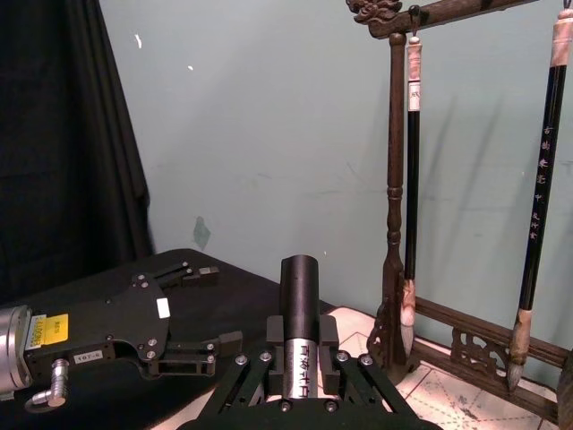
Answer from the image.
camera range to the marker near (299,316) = 16.0 cm.
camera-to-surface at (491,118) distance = 32.5 cm.
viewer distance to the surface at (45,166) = 74.8 cm.
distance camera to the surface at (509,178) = 32.5 cm.
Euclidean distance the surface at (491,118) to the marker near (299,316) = 28.2 cm.
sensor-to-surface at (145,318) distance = 26.7 cm.
